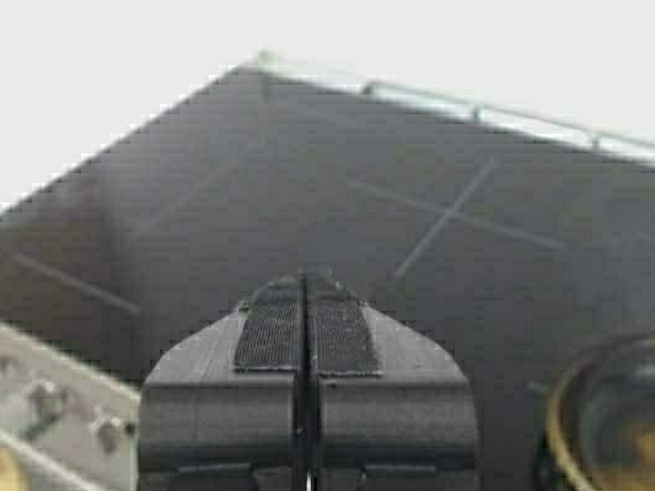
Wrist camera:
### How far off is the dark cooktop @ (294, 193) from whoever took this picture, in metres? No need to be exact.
0.87 metres

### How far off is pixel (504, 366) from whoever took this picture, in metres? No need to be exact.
0.67 metres

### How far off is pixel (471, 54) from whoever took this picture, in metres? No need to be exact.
0.96 metres

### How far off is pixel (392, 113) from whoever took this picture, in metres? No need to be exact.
1.02 metres

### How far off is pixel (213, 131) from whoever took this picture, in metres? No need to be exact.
0.99 metres

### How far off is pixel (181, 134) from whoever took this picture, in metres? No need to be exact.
0.98 metres

